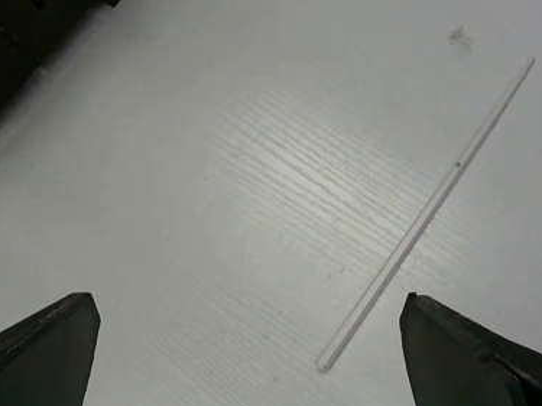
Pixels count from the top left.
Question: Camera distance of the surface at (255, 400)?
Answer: It's 32.3 cm away.

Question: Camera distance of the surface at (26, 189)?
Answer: It's 40.0 cm away.

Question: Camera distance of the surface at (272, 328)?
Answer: It's 33.5 cm away.

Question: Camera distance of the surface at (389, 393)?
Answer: It's 31.2 cm away.

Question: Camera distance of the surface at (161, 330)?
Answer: It's 34.7 cm away.

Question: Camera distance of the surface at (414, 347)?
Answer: It's 13.6 cm away.

